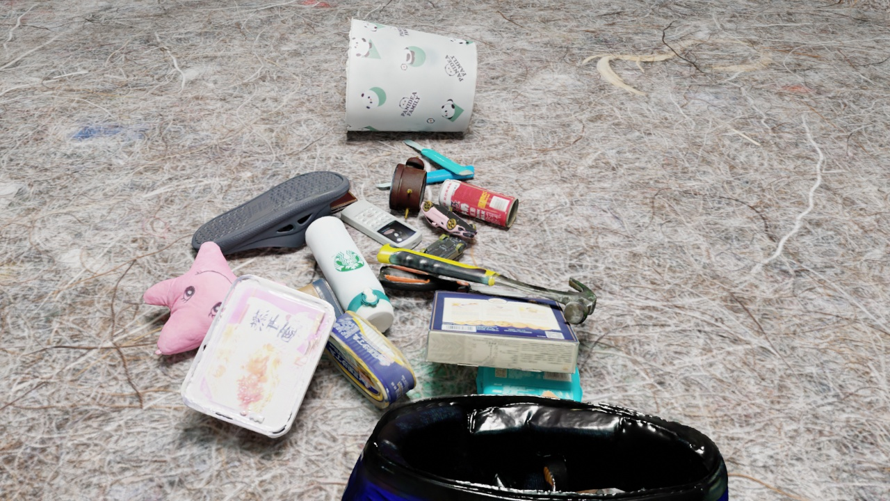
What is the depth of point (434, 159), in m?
1.244
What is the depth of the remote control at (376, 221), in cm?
108.2
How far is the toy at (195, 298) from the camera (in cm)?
87.4
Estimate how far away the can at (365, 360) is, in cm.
82.0
